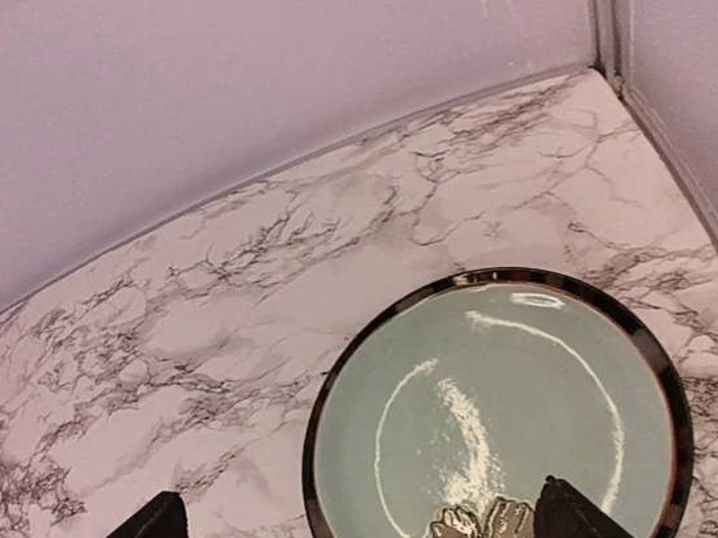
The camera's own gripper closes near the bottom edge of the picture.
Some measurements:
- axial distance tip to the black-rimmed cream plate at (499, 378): 14.0cm
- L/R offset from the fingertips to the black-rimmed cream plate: 8.5cm to the right
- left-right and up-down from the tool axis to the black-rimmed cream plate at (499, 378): 8.5cm to the right and 6.8cm down
